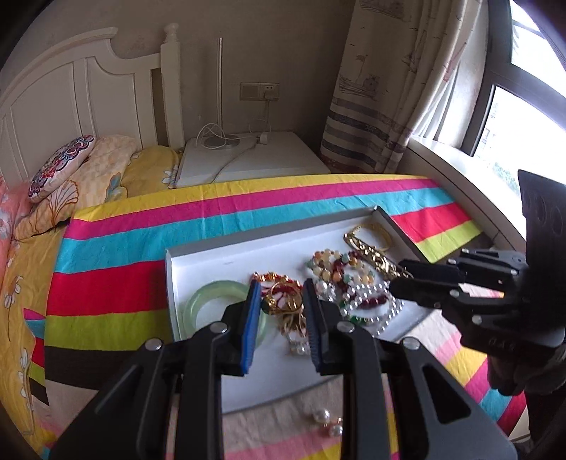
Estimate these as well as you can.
In three-dimensional space, how far apart are the spot at (x=334, y=111) and the spot at (x=172, y=169) in mm? Number only. -> 640
Along the optical axis, what's the offset from the spot at (x=243, y=236) to the spot at (x=334, y=111) in mm? Number only. -> 483
dist the spot at (x=223, y=216) to the spot at (x=301, y=419) in mm? Number only. -> 265
The spot at (x=218, y=134) is how far from the camera in mm? Number only. -> 834
